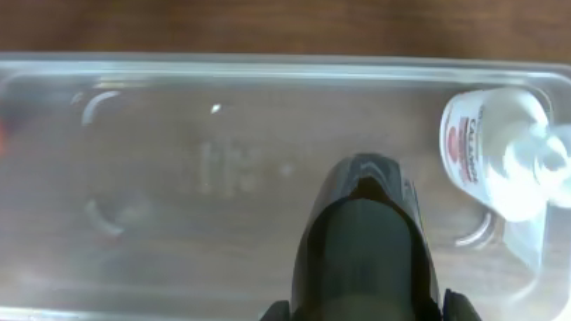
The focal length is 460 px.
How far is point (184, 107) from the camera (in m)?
0.314
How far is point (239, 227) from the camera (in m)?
0.324
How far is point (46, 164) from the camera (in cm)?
32.4
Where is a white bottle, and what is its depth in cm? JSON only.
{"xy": [526, 163], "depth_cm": 19.1}
